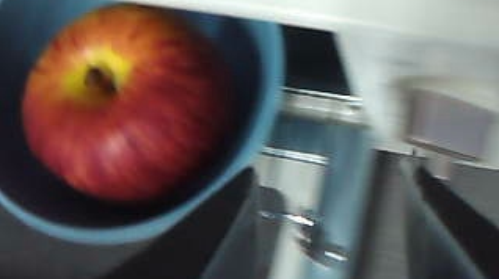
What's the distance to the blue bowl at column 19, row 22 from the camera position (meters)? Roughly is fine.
0.27 meters

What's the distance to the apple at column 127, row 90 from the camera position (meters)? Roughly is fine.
0.25 meters

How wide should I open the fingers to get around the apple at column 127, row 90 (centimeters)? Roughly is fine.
7 centimeters

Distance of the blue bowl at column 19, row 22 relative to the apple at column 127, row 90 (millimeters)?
62 millimeters

